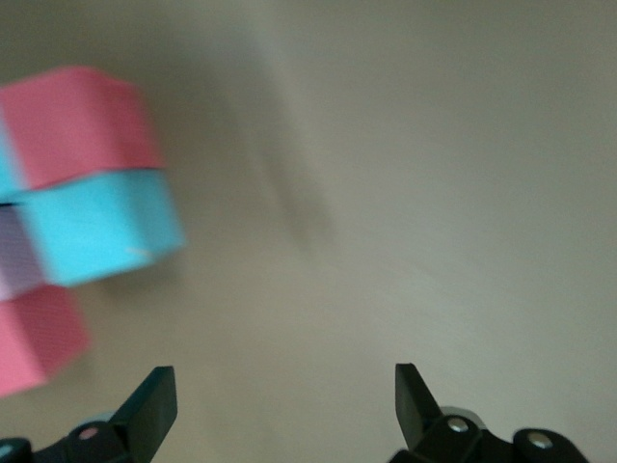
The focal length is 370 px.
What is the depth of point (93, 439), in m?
0.099
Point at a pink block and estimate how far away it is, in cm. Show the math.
Pixel: (75, 121)
Endpoints: (9, 135), (144, 111)
Apparent size = √((144 - 9)² + (135 - 111)²) = 137 px
Physical size ≈ 8.3 cm
Distance from the camera = focal length · physical size / apparent size = 370 · 8.3 / 137 = 22.4 cm
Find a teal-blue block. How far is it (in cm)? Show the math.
Pixel: (101, 226)
Endpoints: (88, 177), (113, 273)
Apparent size = √((113 - 88)² + (273 - 177)²) = 99 px
Physical size ≈ 5.8 cm
Distance from the camera = focal length · physical size / apparent size = 370 · 5.8 / 99 = 21.7 cm
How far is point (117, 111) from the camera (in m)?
0.239
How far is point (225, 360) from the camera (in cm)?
30.0
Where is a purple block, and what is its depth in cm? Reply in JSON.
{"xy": [20, 270], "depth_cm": 25.5}
